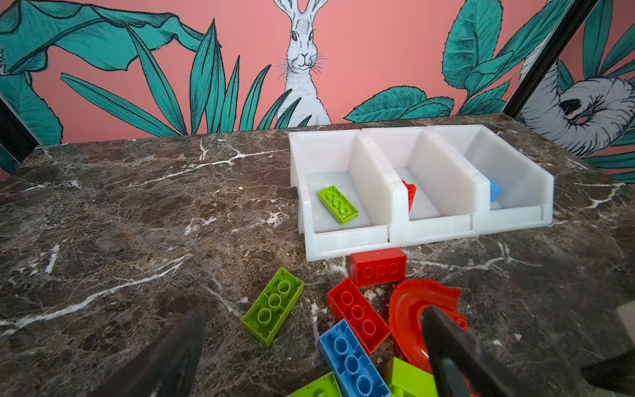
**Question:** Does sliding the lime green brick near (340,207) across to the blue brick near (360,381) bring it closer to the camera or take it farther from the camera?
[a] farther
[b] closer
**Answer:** b

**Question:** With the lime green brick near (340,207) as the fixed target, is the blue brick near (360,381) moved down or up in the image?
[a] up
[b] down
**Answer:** a

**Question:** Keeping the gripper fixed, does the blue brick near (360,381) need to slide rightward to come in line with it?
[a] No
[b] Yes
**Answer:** a

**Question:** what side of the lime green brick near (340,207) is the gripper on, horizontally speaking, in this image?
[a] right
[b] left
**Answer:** b

